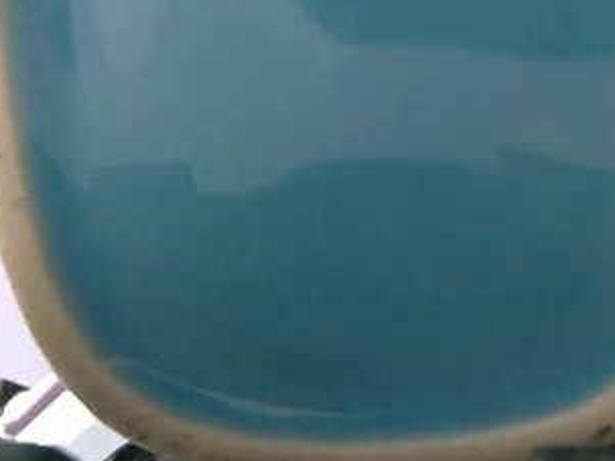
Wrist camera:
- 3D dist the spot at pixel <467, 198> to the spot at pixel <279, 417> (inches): 1
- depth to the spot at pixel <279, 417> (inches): 3
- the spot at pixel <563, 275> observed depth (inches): 3
